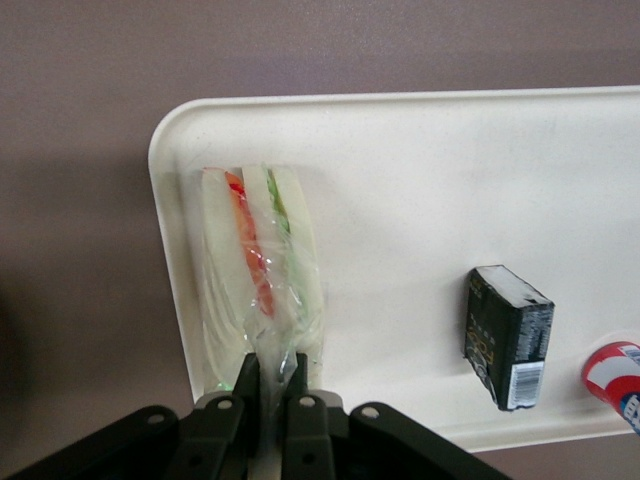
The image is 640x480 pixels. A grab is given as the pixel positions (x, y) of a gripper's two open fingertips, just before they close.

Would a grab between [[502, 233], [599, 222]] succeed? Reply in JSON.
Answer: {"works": false, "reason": "misses"}

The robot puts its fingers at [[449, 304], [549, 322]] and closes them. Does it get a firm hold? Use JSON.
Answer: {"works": true}

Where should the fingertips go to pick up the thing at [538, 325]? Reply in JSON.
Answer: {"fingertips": [[447, 356], [551, 293]]}

